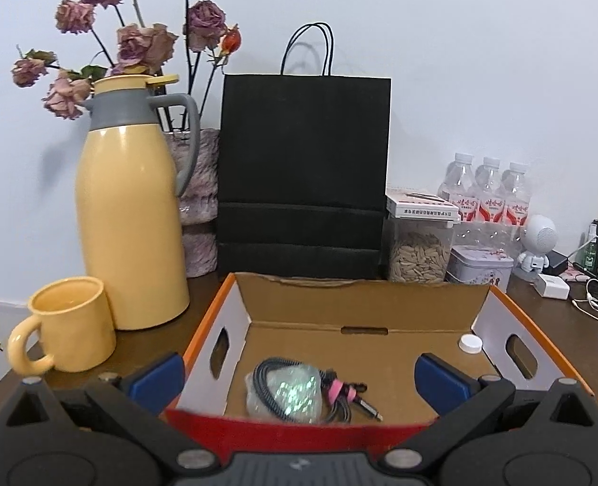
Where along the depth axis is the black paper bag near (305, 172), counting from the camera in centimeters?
52.1 centimetres.
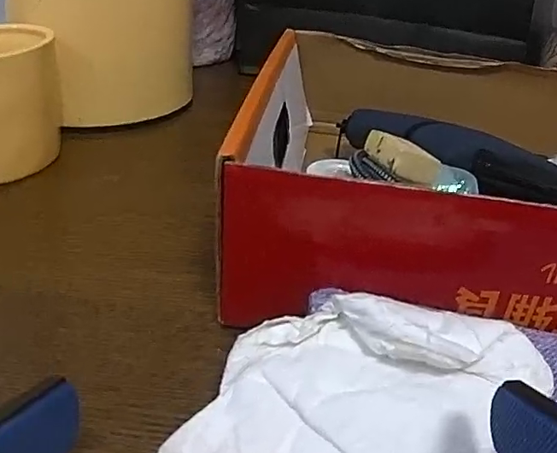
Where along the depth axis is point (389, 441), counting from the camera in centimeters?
17.0 centimetres.
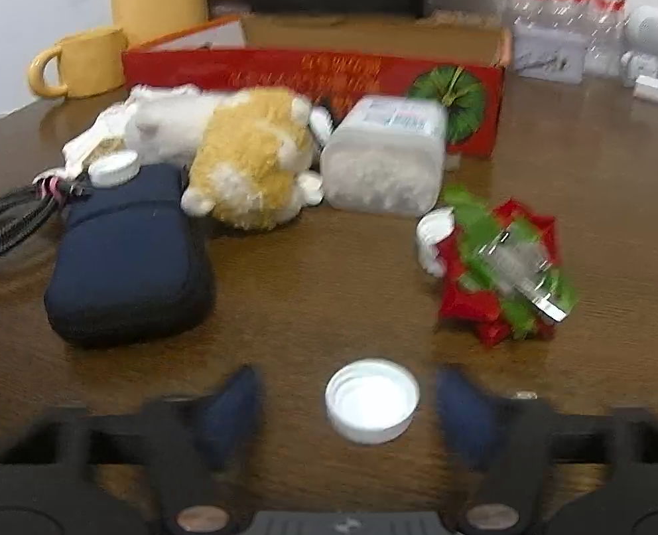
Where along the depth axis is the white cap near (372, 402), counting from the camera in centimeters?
16.0 centimetres.
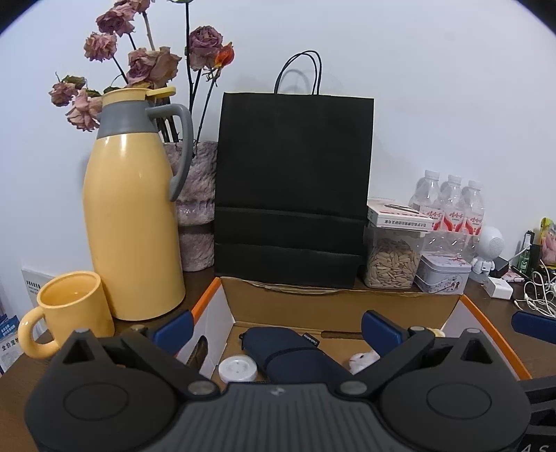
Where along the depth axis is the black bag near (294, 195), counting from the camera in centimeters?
41.4 centimetres.
